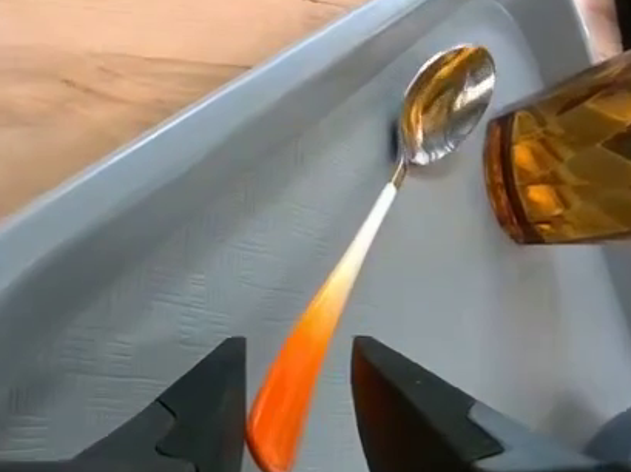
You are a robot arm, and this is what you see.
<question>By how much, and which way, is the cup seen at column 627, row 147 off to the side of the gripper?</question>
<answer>right 118mm</answer>
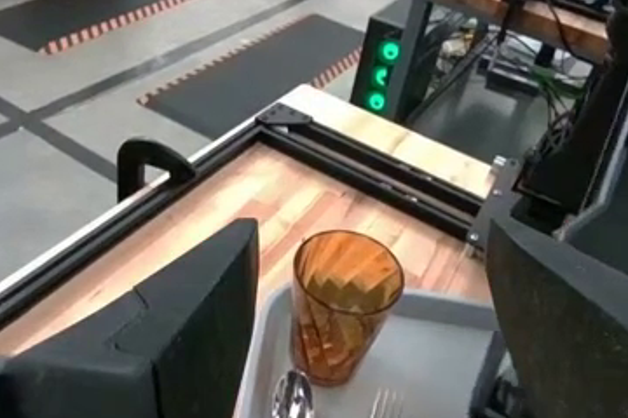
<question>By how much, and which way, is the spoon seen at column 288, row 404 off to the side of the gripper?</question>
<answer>left 45mm</answer>
